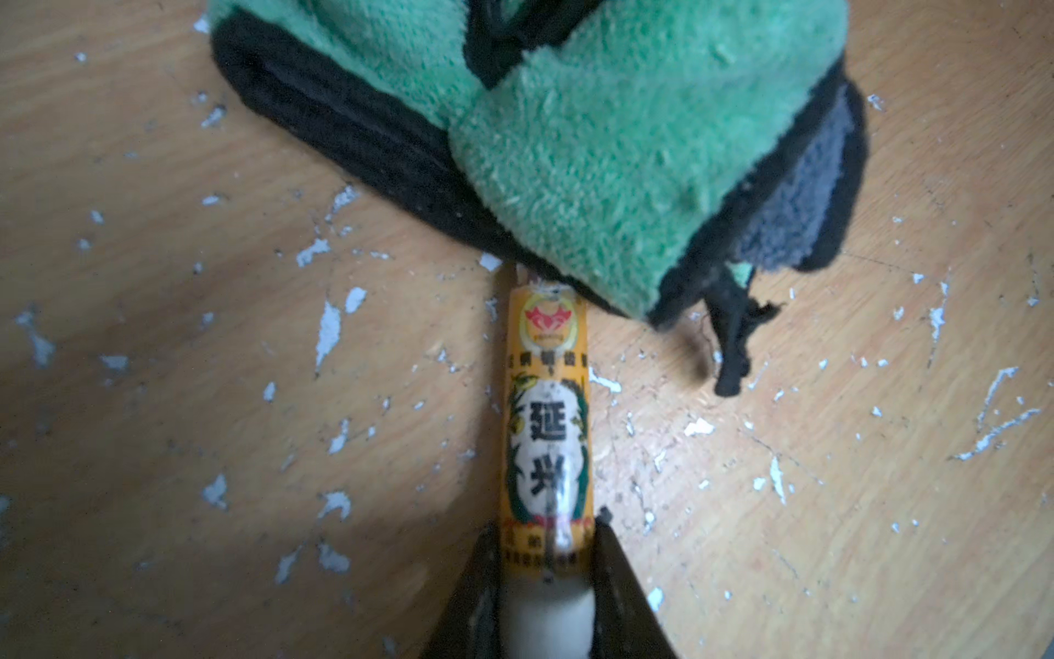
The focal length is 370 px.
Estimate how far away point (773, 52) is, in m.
0.060
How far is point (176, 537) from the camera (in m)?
0.082
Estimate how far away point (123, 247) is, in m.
0.086
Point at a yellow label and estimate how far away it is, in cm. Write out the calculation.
Location: (547, 465)
Edges: (505, 432), (588, 430)
Apparent span = √((588 - 505)² + (432 - 430)²) = 83 px
Actual span ≈ 1.9 cm
Depth = focal length × actual span / apparent span = 370 × 1.9 / 83 = 8.5 cm
